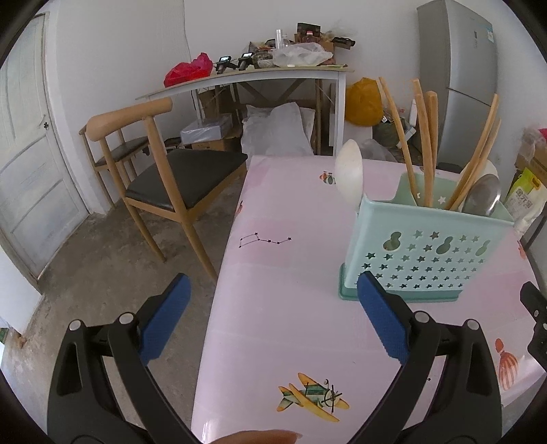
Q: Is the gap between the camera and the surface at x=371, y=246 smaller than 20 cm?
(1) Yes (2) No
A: 1
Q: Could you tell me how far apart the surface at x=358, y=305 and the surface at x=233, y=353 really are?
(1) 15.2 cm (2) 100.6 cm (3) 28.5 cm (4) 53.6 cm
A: 1
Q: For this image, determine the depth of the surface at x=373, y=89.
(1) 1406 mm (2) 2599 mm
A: 1
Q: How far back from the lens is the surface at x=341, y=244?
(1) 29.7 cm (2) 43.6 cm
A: 1
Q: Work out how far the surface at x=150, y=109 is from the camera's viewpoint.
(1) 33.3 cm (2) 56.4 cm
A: 1
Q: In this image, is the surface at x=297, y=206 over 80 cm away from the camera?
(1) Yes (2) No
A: 2
